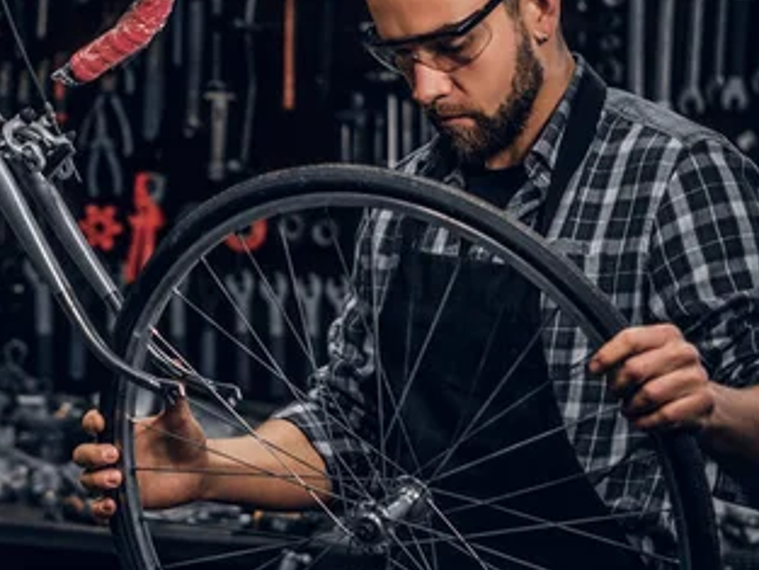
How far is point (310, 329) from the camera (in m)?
5.824
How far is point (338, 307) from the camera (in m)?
5.824
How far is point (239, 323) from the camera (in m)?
5.988
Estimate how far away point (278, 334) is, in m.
5.914
